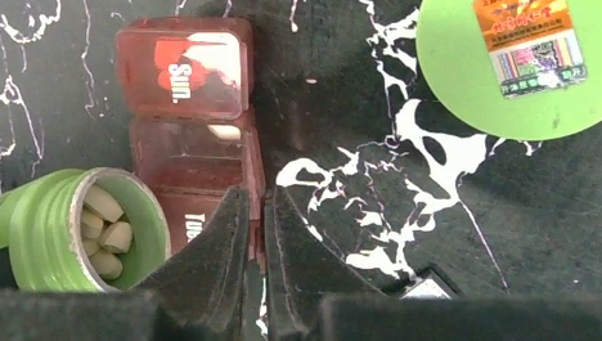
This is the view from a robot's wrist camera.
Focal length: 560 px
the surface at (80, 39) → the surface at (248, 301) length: 5.0 inches.
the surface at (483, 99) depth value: 5.4 inches.
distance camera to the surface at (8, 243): 6.0 inches.
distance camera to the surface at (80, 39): 8.4 inches.
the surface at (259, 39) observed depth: 7.0 inches.
